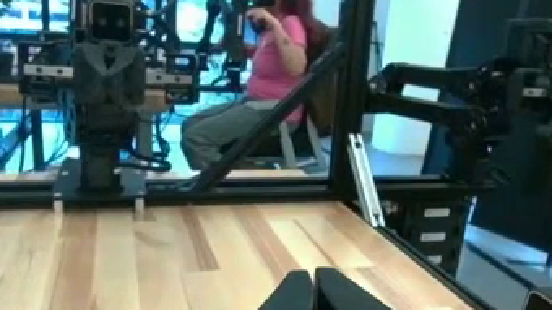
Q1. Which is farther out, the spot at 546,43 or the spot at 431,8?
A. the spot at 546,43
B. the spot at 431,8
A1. B. the spot at 431,8

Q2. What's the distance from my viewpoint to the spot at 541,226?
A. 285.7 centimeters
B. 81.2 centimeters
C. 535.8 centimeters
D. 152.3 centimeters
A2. A. 285.7 centimeters

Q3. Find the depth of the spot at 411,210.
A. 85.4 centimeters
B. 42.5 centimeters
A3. A. 85.4 centimeters

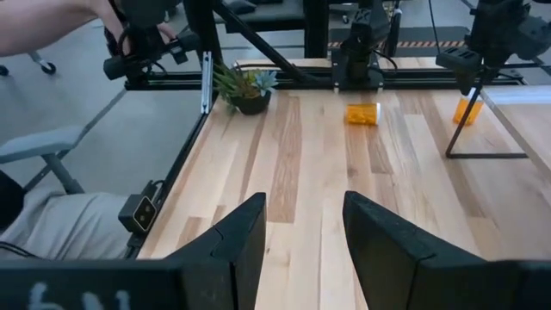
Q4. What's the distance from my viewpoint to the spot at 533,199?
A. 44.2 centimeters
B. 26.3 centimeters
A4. A. 44.2 centimeters

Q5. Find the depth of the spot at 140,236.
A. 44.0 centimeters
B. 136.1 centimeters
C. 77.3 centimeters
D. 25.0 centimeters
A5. A. 44.0 centimeters

